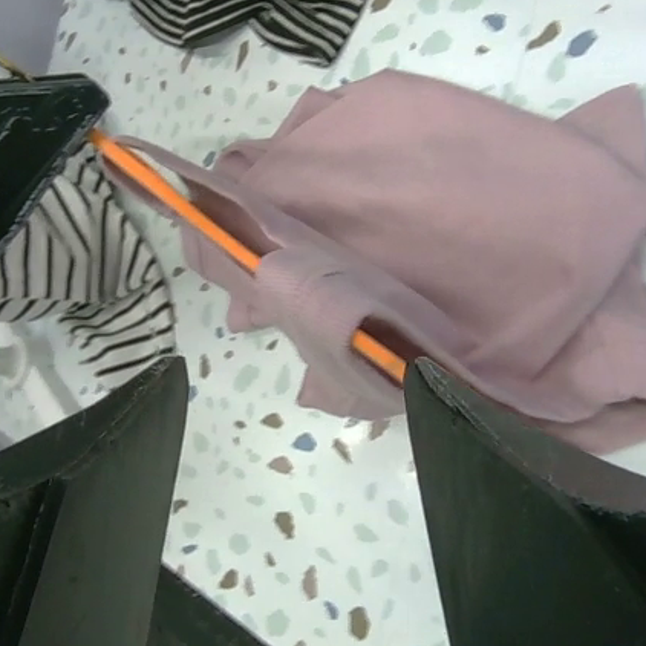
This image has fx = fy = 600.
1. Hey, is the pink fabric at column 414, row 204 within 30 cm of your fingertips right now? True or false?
true
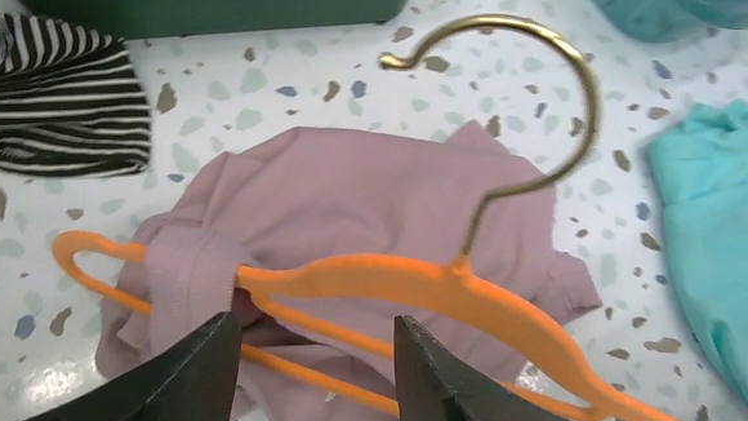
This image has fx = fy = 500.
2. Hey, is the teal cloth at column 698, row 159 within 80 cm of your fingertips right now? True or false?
true
